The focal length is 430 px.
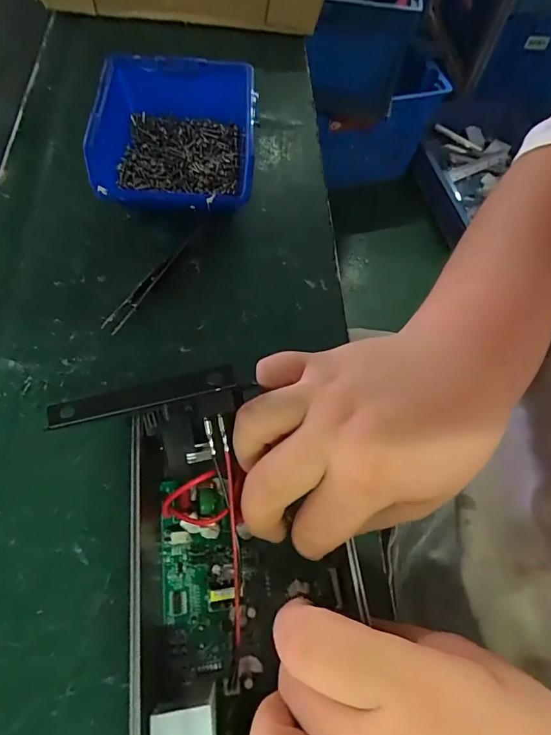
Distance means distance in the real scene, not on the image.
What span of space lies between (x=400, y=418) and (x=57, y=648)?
0.210 meters

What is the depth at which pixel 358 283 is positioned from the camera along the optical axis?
4.316 feet

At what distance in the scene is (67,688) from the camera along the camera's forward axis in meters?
0.212

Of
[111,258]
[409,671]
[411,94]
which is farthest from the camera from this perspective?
[411,94]

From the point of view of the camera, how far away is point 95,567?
0.777 feet

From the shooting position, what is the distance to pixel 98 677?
0.214 metres

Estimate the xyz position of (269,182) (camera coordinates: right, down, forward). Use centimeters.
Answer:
(-0.6, -17.0, 39.0)

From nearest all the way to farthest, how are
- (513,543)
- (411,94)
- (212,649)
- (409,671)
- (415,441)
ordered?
(409,671) < (415,441) < (212,649) < (513,543) < (411,94)

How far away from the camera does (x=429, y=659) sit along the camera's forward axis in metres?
0.147

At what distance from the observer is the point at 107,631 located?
0.225 metres

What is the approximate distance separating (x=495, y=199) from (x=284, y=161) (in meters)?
0.196

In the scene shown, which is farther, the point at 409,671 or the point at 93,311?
the point at 93,311

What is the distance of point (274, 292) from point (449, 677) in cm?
25.6

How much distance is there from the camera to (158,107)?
1.226ft

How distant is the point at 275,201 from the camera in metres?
0.385

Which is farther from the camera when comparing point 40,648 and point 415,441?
point 40,648

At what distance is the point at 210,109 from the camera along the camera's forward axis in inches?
14.76

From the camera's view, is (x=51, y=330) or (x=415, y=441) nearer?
(x=415, y=441)

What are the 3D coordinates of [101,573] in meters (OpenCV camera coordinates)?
(-0.096, 0.114, 0.236)

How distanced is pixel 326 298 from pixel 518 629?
236 mm

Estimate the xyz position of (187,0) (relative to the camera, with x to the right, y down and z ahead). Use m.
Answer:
(-0.098, -0.404, 0.467)

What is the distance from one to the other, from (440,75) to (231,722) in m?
1.635

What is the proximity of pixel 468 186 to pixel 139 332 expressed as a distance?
147.8cm
